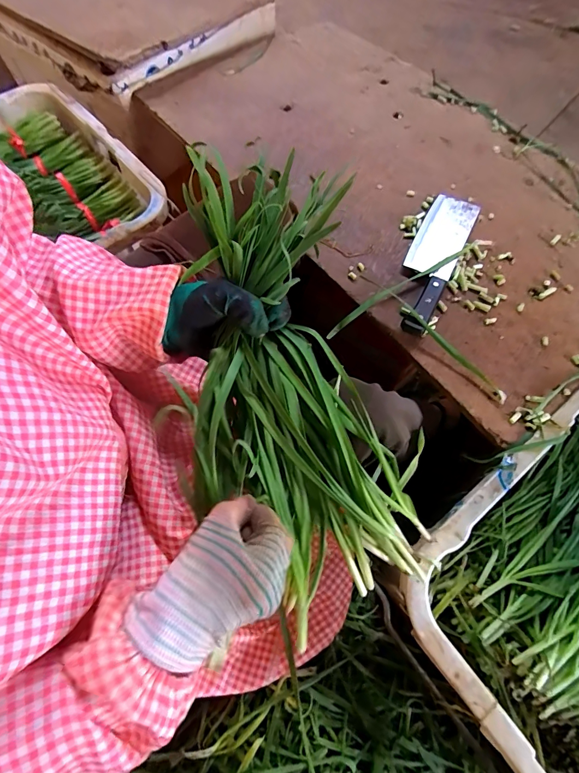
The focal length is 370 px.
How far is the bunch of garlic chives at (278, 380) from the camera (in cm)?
33.5
